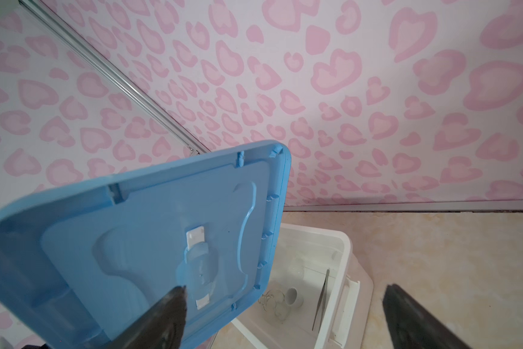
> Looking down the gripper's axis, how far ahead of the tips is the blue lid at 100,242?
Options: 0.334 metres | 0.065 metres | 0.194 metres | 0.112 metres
0.065 metres
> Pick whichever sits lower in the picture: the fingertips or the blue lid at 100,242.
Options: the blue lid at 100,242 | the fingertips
the fingertips
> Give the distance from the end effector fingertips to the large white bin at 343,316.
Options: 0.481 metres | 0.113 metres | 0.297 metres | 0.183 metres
0.297 metres
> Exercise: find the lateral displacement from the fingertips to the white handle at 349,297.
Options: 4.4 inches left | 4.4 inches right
4.4 inches right
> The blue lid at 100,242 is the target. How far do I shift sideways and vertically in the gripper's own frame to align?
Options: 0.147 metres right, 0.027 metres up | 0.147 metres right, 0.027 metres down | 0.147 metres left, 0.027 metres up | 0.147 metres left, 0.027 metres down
0.147 metres left, 0.027 metres down
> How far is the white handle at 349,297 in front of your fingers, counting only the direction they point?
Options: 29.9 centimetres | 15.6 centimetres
15.6 centimetres
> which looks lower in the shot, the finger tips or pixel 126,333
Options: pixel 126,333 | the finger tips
pixel 126,333
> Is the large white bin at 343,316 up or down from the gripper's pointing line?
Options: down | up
down
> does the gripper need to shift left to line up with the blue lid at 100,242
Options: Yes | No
Yes
